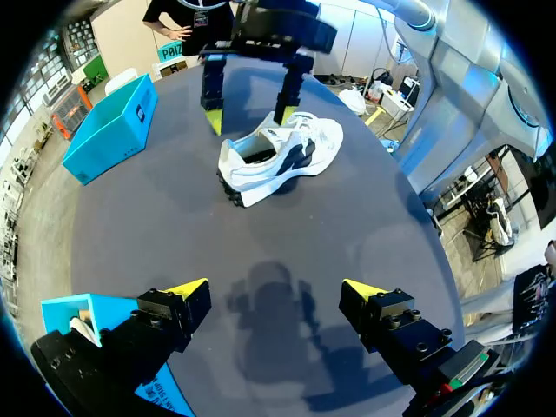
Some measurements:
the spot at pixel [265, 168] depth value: 278mm
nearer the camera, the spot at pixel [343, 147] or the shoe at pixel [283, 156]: The shoe at pixel [283, 156]
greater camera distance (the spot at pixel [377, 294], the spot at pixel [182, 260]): The spot at pixel [182, 260]
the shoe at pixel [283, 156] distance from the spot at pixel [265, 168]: 37mm
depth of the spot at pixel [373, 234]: 316mm
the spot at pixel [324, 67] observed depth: 1809mm
